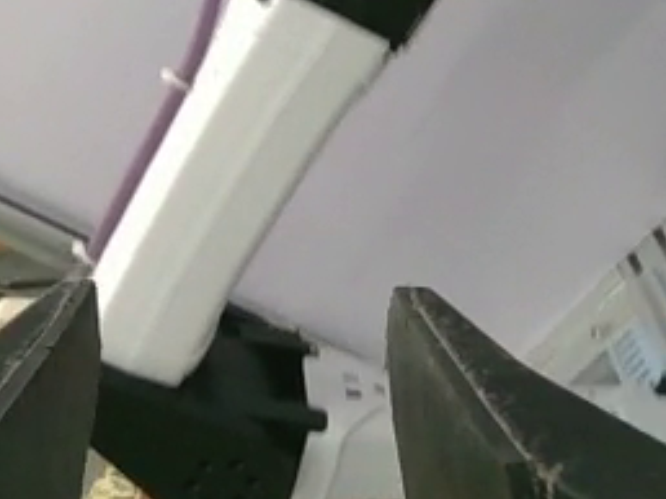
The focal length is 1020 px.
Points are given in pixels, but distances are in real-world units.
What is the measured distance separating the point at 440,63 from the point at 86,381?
0.622 metres

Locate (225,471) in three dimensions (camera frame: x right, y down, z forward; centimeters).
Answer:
(-4.7, 9.6, 44.8)

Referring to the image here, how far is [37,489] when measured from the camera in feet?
0.358

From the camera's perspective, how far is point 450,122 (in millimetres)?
764

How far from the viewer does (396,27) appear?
35.5cm

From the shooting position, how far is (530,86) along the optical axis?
0.751 meters

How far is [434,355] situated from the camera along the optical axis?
4.51 inches

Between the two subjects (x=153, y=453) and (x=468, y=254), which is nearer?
(x=153, y=453)

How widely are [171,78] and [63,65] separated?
12.90 inches

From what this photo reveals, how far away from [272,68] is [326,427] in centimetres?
17.3

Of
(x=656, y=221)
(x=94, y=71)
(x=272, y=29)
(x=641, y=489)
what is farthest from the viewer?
(x=656, y=221)

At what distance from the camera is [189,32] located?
0.695 m

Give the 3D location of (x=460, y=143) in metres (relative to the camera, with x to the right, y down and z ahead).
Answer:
(0.096, -0.081, 0.776)

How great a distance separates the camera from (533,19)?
2.357ft

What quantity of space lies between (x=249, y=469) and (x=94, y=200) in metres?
0.380

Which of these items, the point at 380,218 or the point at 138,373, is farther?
the point at 380,218

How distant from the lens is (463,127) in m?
0.768

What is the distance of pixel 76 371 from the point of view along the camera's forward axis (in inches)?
5.19

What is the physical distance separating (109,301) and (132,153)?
35.4 centimetres

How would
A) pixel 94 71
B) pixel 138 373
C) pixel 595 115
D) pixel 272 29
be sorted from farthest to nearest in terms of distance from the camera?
1. pixel 595 115
2. pixel 94 71
3. pixel 138 373
4. pixel 272 29

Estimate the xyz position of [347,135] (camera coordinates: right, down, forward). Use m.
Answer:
(0.010, -0.086, 0.763)

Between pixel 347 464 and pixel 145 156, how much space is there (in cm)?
16.6
